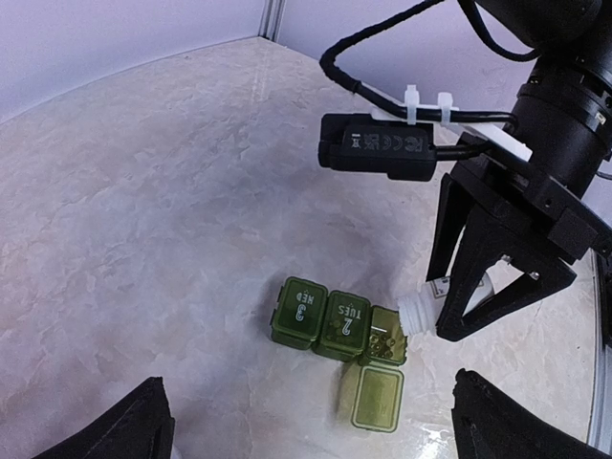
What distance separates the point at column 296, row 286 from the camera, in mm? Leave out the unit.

213

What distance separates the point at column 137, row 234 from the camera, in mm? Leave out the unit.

239

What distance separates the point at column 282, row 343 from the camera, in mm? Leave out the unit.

208

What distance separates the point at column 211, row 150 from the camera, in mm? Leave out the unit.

324

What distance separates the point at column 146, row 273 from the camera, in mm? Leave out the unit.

219

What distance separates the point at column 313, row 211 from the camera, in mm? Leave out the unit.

298

